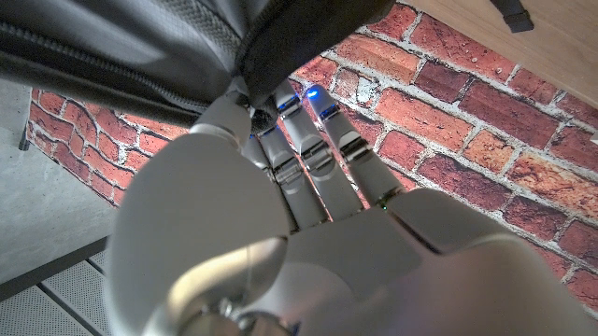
**Quick check: how far is pixel (477, 104) from pixel (134, 125) (cm)?**
around 82.1 centimeters

**Is it pixel (496, 189) or pixel (104, 123) that's closer to the camera?**
pixel (496, 189)

**Of pixel (64, 317) and pixel (457, 178), which sits deeper in the scene?**
pixel (64, 317)

**Given pixel (477, 104) and pixel (134, 125), return the one closer to the camera.**
pixel (477, 104)

**Looking at this photo, what's the depth of pixel (147, 156) (cm)?**
around 59.9 centimeters

**Please give distance of pixel (457, 178) from pixel (496, 189). In cm, please.**
around 7.8 centimeters

